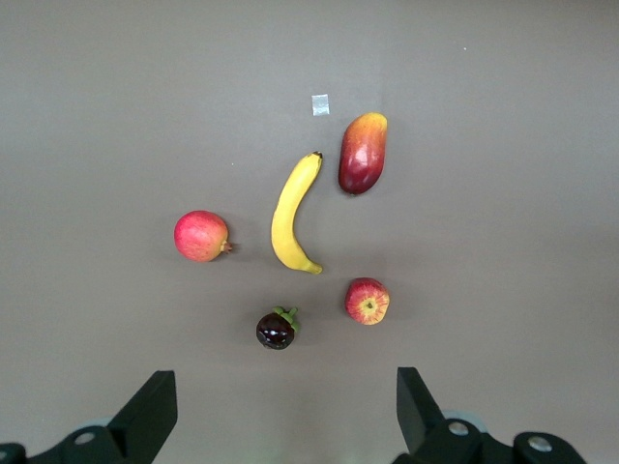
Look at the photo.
(1) Compute the depth of the yellow banana in camera coordinates. [cm]
Solution: About 56.8 cm
(2) Tell me the actual length of the oblong red-yellow mango. [cm]
Solution: About 11.5 cm
(3) Report the depth value at the oblong red-yellow mango. [cm]
Solution: About 52.5 cm
(4) How far is the pinker round fruit from where the picture was taken, in cm?
Solution: About 53.7 cm
(5) depth of the dark mangosteen
[cm]
Solution: About 57.5 cm
(6) Planning a pinch grasp on the oblong red-yellow mango: how wide is it, in cm?
Solution: About 6.5 cm
(7) Find the true width of the streaked red apple. [cm]
Solution: About 6.3 cm
(8) Edge to edge, how wide is the pinker round fruit, in cm?
Solution: About 7.7 cm
